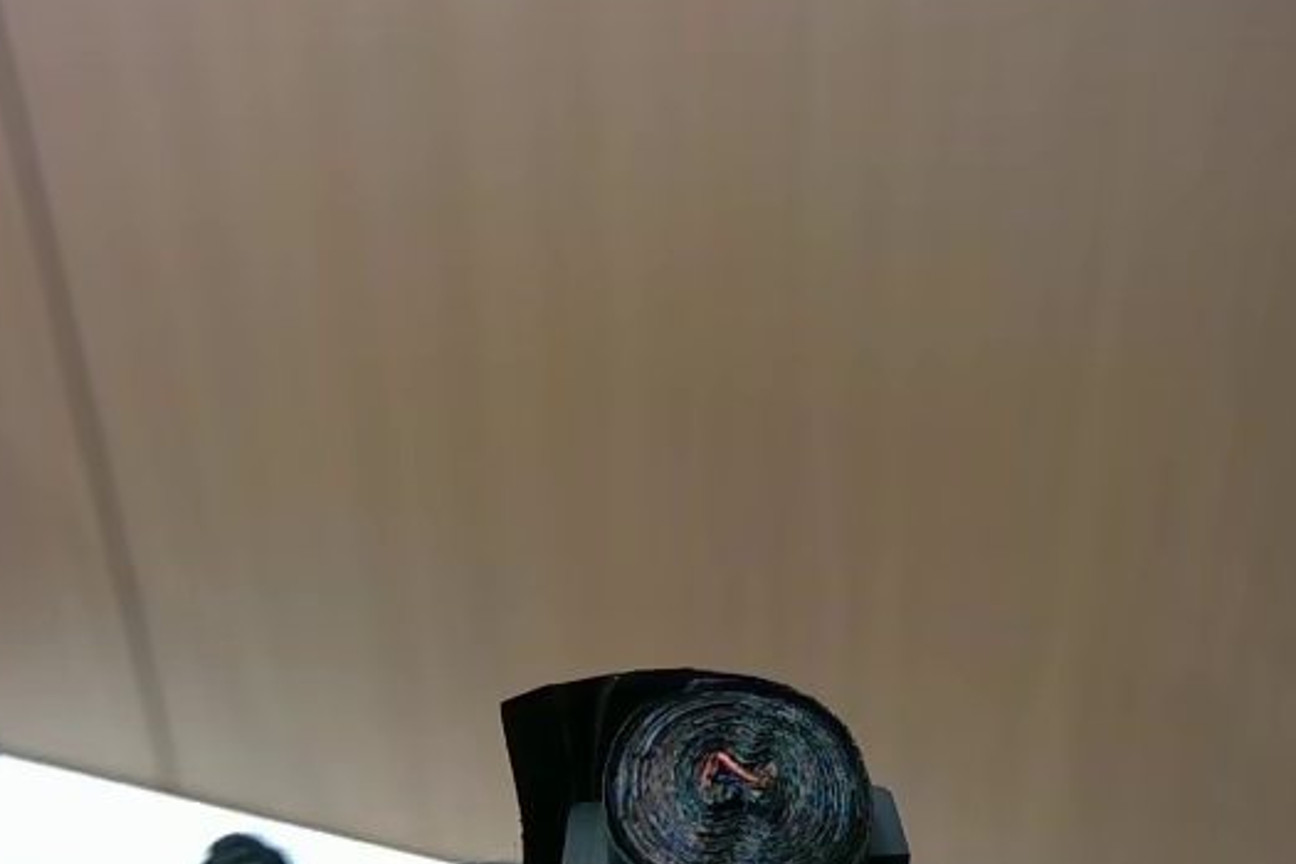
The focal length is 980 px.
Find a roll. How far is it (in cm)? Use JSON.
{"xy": [736, 798], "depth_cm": 14.1}
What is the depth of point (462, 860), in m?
0.599
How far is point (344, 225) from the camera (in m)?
0.475
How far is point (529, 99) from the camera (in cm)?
42.5
